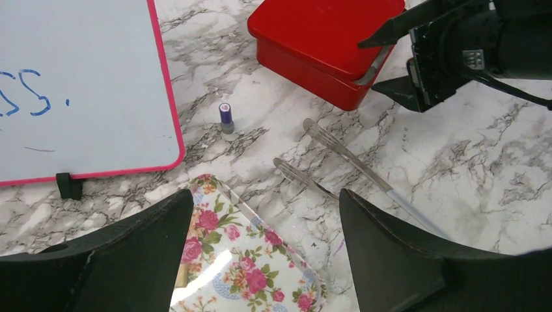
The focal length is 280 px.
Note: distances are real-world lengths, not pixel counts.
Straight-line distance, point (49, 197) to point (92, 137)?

11.0 cm

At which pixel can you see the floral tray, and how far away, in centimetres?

(241, 273), 32.8 cm

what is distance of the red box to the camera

41.1 cm

